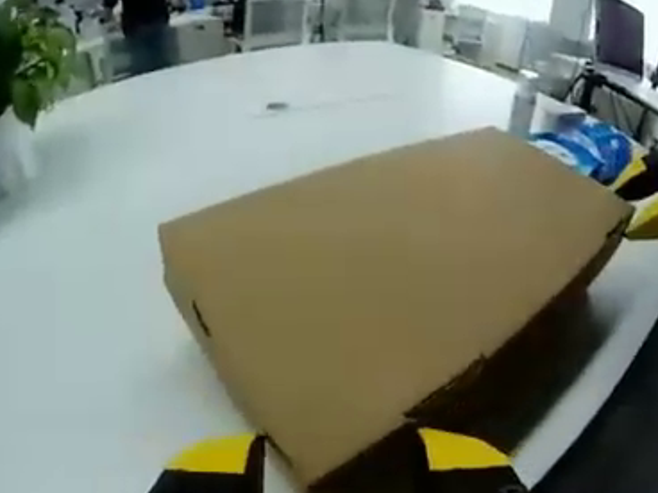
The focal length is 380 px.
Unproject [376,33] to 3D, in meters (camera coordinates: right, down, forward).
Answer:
(0.400, -1.883, 2.920)

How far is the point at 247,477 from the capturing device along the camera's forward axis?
0.266 feet

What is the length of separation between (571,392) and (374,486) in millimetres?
151

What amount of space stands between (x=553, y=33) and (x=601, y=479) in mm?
5228

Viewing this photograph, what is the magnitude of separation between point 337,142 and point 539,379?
38.0 centimetres

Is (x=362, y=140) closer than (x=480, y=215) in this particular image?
No

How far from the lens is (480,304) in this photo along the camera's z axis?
147 mm

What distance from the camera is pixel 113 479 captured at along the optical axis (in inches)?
6.33

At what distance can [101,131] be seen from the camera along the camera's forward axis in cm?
57.3

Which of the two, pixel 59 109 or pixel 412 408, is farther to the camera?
pixel 59 109

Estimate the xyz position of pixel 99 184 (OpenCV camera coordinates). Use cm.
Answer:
(-29.7, -8.3, 41.9)

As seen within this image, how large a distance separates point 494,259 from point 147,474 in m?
0.220

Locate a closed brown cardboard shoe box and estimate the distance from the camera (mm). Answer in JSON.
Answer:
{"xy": [397, 272], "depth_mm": 160}

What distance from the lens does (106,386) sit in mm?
208

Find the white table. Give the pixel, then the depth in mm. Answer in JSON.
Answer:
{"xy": [24, 361], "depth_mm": 214}

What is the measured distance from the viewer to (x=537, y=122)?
623 millimetres

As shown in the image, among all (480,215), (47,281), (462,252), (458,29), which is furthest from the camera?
(458,29)

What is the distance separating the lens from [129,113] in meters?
0.636

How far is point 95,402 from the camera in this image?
0.650ft
